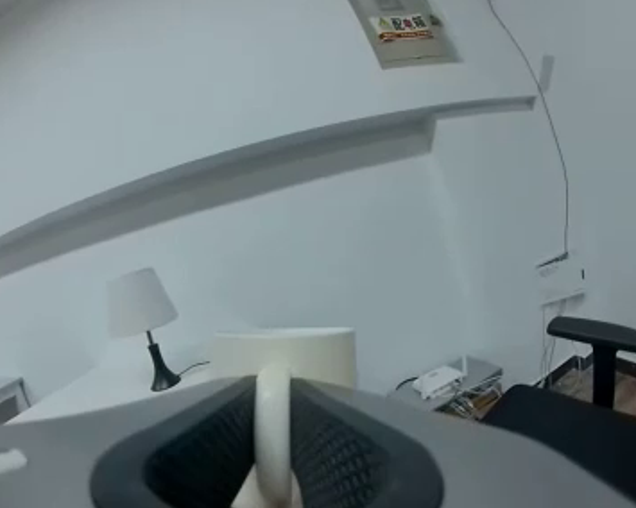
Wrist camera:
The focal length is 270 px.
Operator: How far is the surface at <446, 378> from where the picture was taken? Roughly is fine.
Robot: About 38 inches
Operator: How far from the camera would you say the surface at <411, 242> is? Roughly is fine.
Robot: About 44 inches
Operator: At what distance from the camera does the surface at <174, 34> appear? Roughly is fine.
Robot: About 33 inches
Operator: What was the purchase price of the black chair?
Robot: The photo cannot show its price.
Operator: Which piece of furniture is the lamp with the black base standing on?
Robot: A white table.
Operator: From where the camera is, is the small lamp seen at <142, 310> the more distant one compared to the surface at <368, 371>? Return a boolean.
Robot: False
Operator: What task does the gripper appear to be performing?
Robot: Grasping a white cup by its handle.
